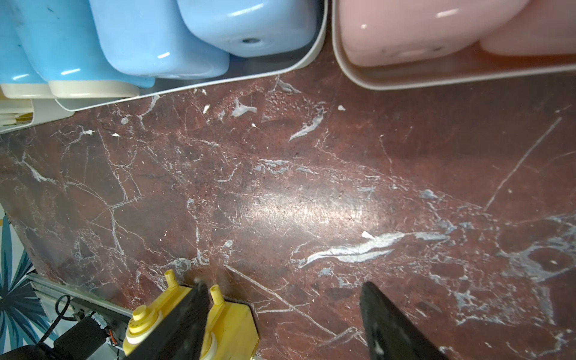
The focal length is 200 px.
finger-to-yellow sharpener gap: 177 millimetres
